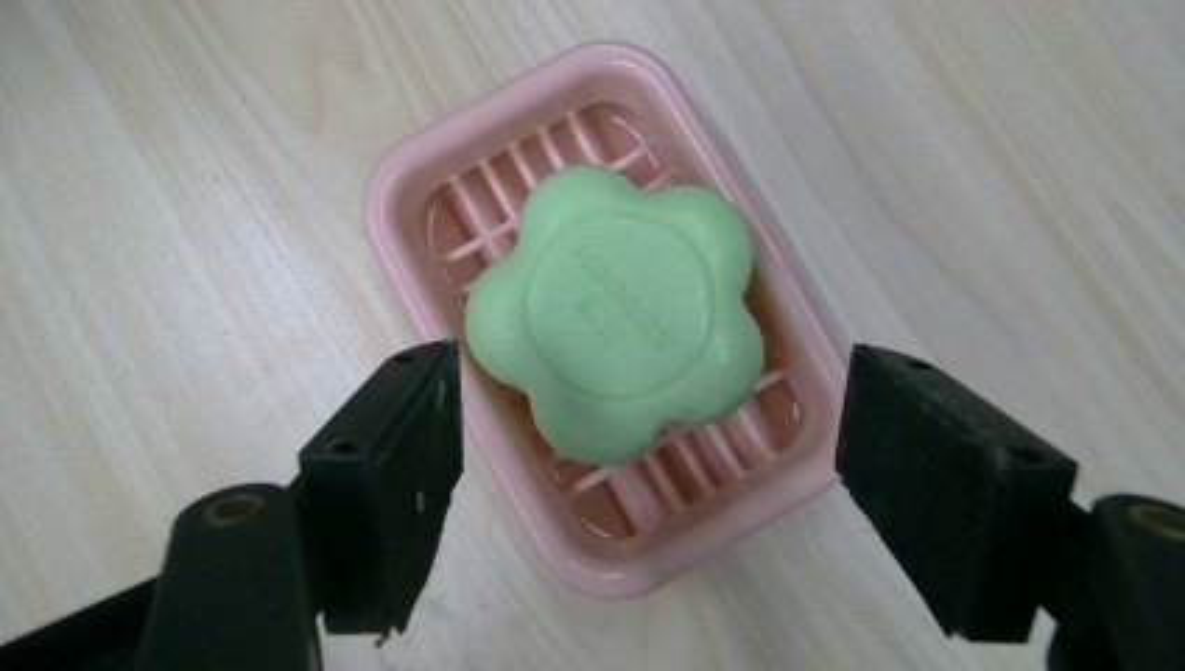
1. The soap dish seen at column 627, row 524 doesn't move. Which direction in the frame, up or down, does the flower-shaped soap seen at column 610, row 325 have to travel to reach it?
down
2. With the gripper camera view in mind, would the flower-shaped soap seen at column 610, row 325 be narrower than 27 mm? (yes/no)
no
